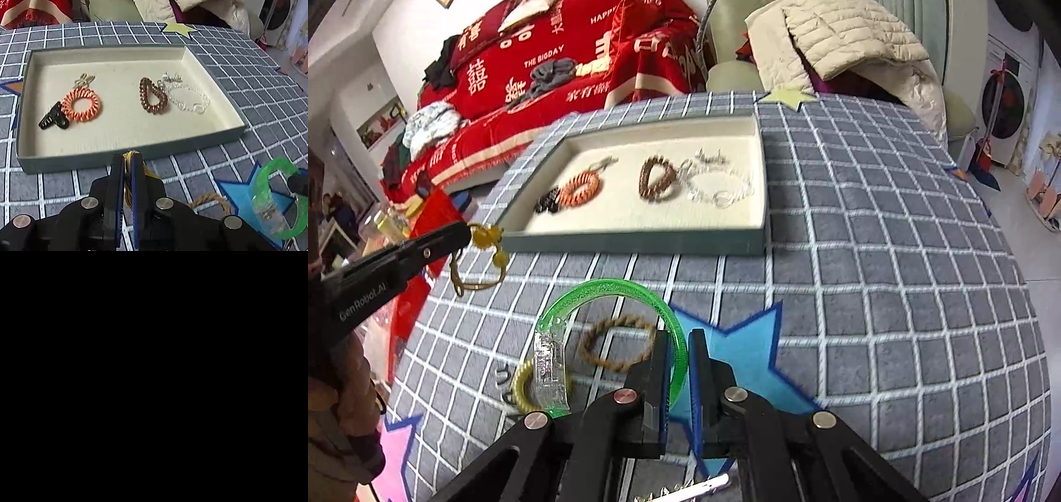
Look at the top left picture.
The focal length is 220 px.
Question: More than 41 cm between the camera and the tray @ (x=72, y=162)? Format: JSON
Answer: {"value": false}

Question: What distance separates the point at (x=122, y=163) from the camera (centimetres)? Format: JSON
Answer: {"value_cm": 11.2}

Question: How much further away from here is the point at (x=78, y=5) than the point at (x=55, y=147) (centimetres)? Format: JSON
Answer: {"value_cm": 116.9}

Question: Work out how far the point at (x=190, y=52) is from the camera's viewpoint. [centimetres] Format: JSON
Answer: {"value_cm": 39.6}

